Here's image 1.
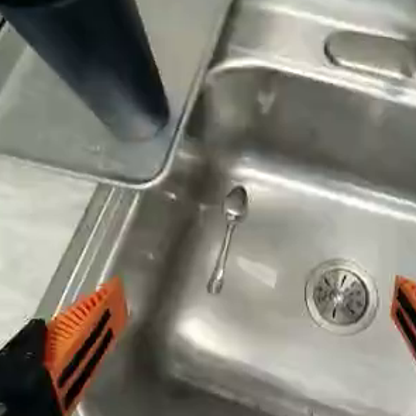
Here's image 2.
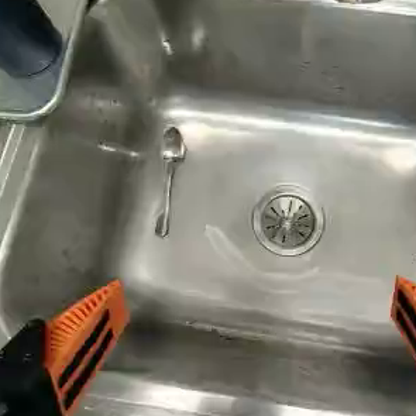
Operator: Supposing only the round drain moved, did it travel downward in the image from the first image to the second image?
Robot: no
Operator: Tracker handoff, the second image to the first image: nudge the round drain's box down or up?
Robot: down
